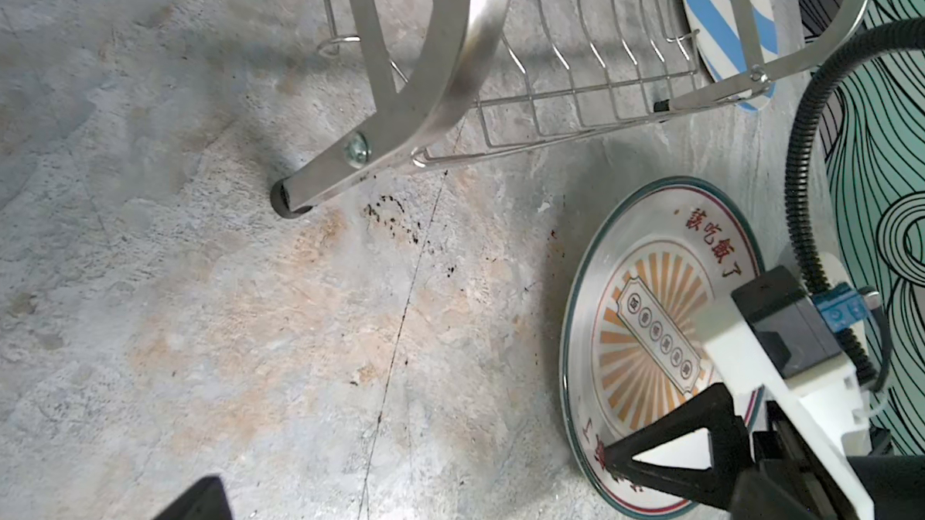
- jaw alignment to the dish rack at (488, 45): Right by 0.3 cm, up by 6.4 cm.
- the dish rack at (488, 45) depth estimate: 11.4 cm.
